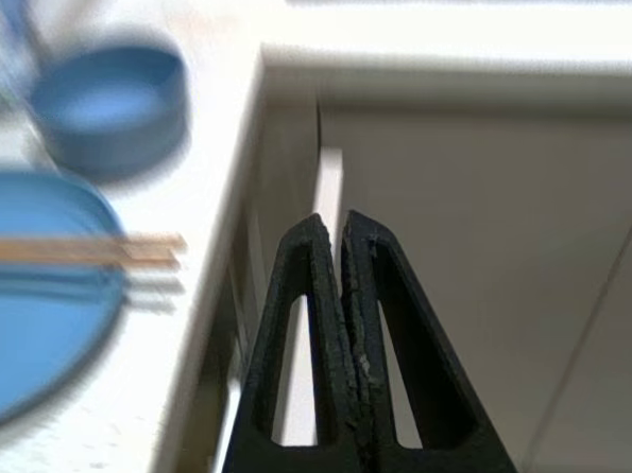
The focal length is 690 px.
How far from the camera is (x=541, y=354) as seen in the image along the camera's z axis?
36.10 inches

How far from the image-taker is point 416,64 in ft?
1.962

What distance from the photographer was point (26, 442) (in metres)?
0.338

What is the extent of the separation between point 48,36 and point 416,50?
31.3 centimetres

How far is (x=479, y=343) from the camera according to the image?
902 mm

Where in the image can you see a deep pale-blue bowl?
(108, 102)

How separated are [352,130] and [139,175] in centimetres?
24.2

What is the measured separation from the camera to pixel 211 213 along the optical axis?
464mm

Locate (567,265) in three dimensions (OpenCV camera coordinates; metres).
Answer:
(0.278, 0.033, 0.785)

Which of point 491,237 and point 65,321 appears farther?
point 491,237

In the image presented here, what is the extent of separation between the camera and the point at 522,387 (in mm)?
981

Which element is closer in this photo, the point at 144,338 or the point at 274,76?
the point at 144,338

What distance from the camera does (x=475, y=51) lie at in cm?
59.0

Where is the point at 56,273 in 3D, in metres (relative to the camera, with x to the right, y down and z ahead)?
(-0.161, 0.023, 0.412)

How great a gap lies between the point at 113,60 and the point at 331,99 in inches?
8.09

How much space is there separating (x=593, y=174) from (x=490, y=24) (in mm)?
184

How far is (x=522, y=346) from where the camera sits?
90.2 cm
